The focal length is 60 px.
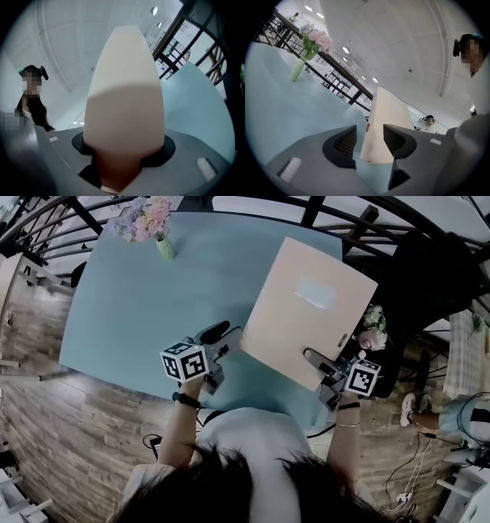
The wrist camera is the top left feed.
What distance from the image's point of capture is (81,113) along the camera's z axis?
2887 millimetres

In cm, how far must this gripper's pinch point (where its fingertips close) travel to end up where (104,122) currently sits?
5.4

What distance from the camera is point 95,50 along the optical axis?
2142 millimetres

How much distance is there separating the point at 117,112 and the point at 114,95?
0.019 m

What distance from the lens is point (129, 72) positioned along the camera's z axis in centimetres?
7.5

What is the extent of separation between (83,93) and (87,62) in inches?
58.55

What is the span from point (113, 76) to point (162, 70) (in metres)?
6.905

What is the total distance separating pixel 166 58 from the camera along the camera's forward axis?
16.85 inches

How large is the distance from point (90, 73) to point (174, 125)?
10.351 ft

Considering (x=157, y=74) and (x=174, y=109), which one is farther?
(x=174, y=109)

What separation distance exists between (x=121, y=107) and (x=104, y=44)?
11.788ft

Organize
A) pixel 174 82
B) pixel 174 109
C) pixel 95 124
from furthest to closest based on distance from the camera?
1. pixel 174 82
2. pixel 174 109
3. pixel 95 124

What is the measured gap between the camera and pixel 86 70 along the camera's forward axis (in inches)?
90.53

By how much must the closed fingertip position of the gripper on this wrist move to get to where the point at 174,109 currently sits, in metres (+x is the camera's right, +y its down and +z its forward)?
(0.187, -0.003, 0.056)

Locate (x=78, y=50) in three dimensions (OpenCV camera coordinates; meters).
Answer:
(-1.852, -1.861, 1.667)

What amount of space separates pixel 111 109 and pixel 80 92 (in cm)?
318.8

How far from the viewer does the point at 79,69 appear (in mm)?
2036

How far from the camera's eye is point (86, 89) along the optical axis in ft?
8.716

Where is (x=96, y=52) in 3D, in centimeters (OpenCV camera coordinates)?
(-124.1, -207.3, 224.7)

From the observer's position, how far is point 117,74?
0.074 m

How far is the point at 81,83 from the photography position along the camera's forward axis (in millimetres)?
2370

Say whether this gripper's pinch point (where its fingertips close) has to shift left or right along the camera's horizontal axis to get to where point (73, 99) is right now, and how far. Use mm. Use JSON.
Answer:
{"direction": "left", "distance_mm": 2427}

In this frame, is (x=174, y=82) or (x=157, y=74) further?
(x=174, y=82)

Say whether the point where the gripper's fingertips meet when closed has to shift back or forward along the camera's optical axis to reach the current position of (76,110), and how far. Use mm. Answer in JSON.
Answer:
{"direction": "forward", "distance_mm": 2506}

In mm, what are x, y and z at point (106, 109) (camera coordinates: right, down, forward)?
(-19, 16, 63)

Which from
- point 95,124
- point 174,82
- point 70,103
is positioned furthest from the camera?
point 70,103

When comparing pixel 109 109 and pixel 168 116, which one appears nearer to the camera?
pixel 109 109
